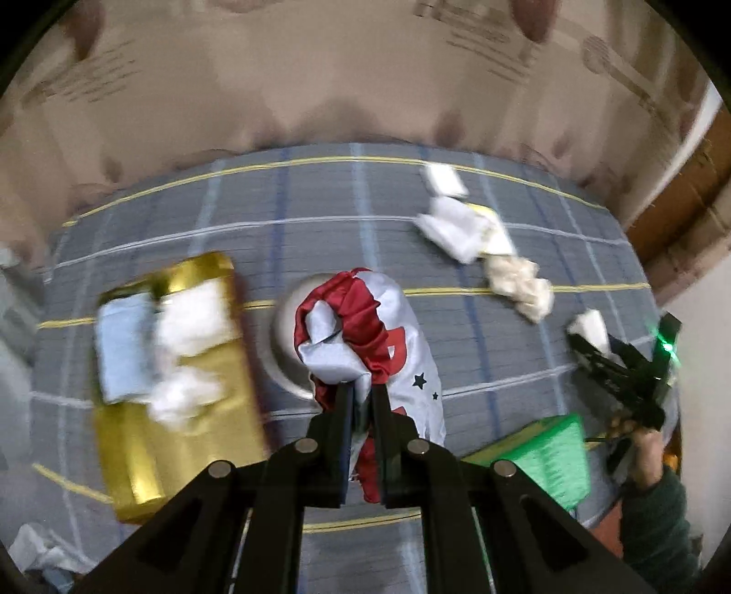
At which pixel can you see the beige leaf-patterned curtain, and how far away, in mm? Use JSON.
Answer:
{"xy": [347, 78], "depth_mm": 272}

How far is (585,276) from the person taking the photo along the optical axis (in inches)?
13.76

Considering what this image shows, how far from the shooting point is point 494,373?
0.269m

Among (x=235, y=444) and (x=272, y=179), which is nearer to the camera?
(x=235, y=444)

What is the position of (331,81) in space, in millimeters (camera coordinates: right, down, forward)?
(-38, -307, 273)

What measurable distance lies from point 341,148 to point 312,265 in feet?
0.675

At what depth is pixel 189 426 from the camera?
0.214 meters

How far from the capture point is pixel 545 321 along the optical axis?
0.304 meters

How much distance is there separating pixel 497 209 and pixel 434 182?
0.109m

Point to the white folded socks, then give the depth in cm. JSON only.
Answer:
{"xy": [457, 226], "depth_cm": 29.7}

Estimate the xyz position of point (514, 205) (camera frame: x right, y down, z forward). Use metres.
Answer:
(0.251, -0.177, 0.382)

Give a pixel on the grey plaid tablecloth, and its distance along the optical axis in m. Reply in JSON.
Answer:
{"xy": [320, 220], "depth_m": 0.323}

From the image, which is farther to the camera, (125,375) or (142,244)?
(142,244)

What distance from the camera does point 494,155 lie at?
410mm

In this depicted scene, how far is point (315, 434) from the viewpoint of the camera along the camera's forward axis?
0.086m

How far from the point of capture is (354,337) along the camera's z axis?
12.0 centimetres

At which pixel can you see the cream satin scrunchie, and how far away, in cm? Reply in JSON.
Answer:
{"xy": [521, 286], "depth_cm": 27.9}

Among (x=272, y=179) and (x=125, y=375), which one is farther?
(x=272, y=179)

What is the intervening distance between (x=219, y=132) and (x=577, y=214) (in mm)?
657

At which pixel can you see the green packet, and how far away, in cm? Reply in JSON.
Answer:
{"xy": [544, 453], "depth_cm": 17.7}

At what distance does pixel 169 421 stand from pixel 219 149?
379 mm

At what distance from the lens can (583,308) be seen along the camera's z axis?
1.055 feet
